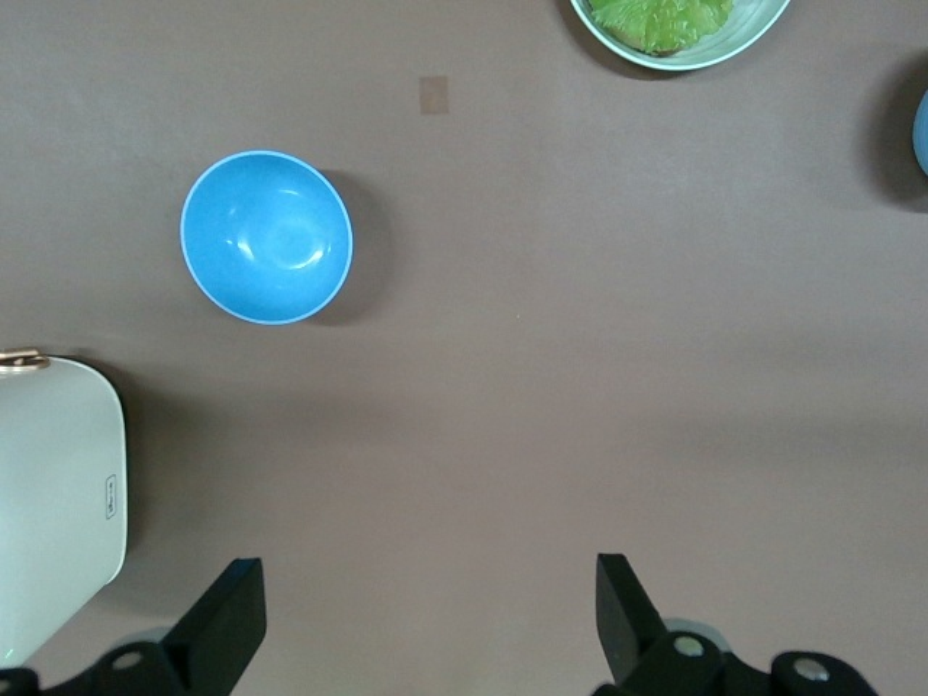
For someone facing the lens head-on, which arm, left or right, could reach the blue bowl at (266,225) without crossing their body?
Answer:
Right.
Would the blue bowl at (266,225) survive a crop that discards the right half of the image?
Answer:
Yes.
